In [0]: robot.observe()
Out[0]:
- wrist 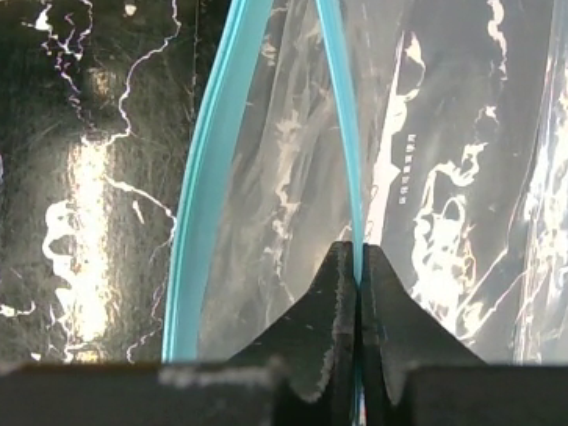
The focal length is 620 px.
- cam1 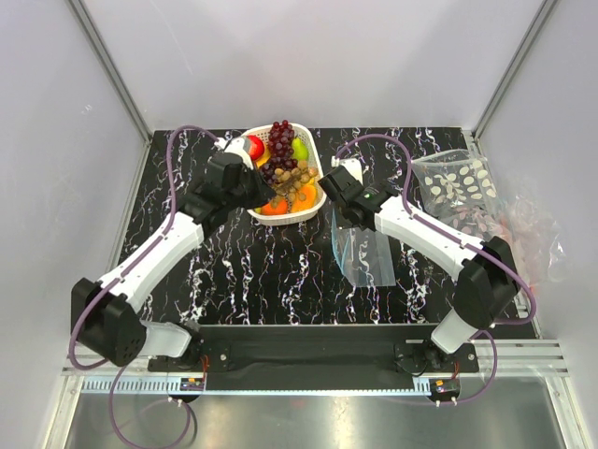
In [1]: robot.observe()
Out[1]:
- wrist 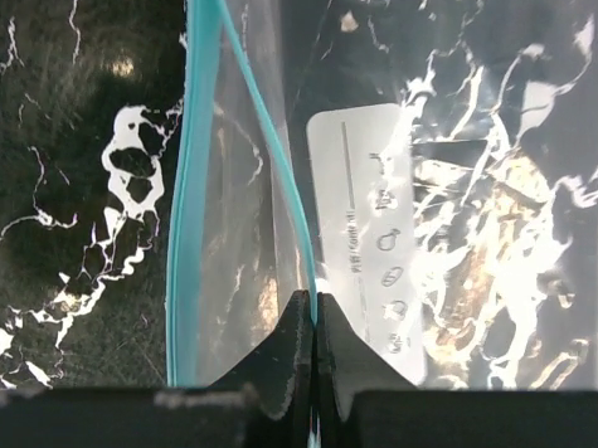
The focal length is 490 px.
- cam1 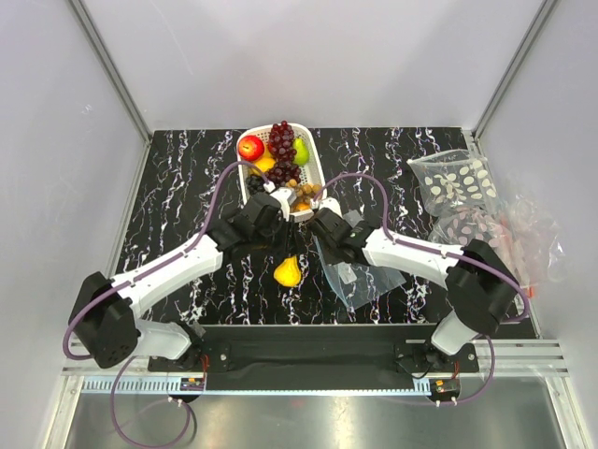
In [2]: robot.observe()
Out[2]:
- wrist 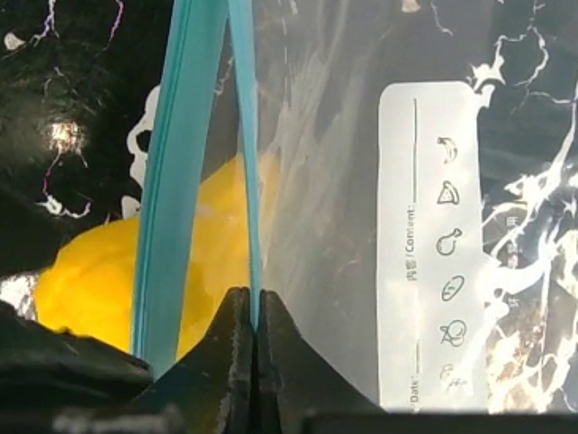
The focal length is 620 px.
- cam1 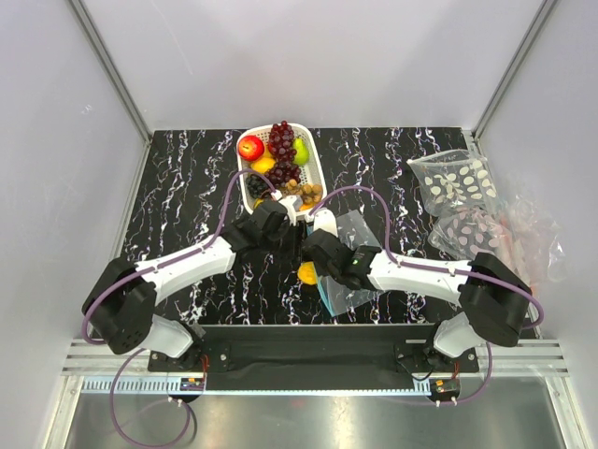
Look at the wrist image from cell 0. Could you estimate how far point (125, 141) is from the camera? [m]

0.282 m

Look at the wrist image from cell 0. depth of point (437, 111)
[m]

0.273 m

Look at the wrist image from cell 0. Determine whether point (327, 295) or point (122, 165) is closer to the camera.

point (327, 295)

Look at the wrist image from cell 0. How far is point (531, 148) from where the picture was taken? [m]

0.275 m

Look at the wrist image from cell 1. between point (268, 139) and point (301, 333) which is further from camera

point (268, 139)

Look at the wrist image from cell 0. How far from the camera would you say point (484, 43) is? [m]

0.264 m

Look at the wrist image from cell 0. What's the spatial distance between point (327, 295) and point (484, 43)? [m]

0.198 m

